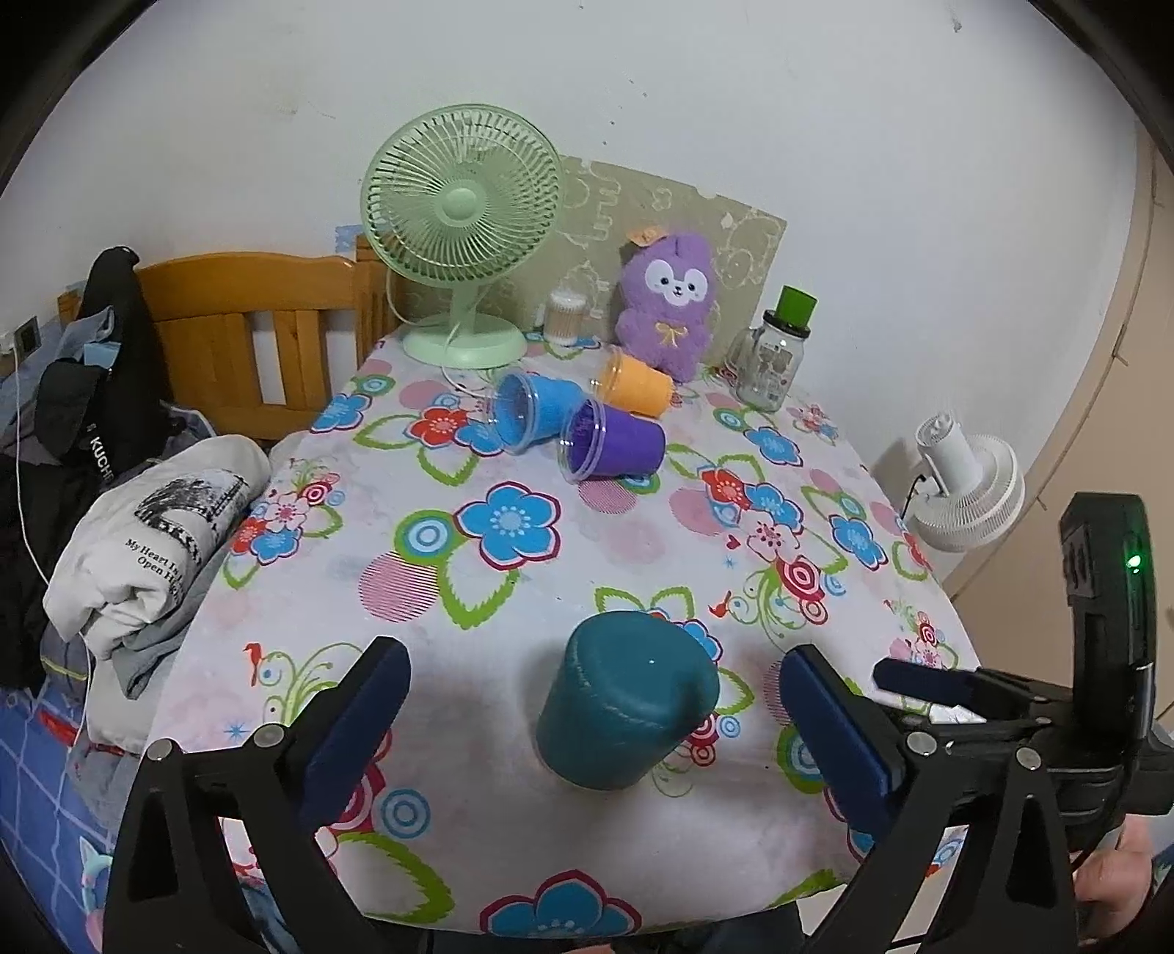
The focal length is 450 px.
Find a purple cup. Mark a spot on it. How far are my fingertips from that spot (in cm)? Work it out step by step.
Where the fingertips would meet: pixel (590, 629), depth ≈ 13.1 cm
Purple cup: pixel (605, 442), depth ≈ 36.9 cm
Forward = object depth - fingertip depth = 36.9 - 13.1 = 23.8 cm
Right of the fingertips ≈ 1.2 cm
Down from the fingertips ≈ -9.2 cm
Distance = √(forward² + right² + down²) = √(23.8² + 1.2² + (-9.2)²) = 25.5 cm
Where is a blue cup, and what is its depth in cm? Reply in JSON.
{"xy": [532, 409], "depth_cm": 38.3}
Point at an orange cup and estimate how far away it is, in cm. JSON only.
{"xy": [625, 382], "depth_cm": 47.7}
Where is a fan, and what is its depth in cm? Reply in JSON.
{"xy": [462, 194], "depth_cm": 34.9}
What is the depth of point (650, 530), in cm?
38.3
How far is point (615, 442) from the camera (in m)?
0.376
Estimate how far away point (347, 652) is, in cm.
24.0
